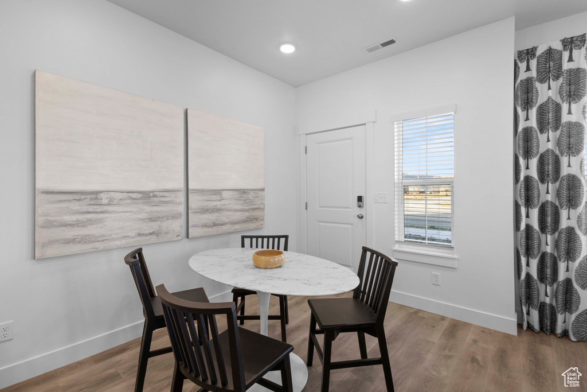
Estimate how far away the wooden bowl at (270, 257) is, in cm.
190.6
